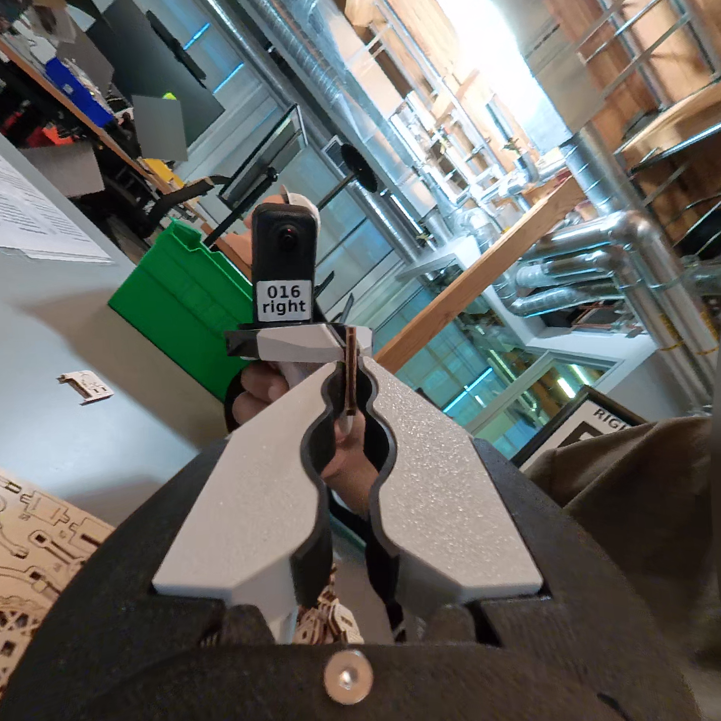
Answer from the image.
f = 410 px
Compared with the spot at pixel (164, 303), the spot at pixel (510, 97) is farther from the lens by 2.19 m.
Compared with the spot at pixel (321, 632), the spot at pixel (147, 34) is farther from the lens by 5.04 m.
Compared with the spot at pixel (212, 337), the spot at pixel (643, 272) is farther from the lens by 2.07 m.
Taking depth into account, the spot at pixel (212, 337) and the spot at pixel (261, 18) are 5.91 m apart.
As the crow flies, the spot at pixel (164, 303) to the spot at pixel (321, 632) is 0.33 m.
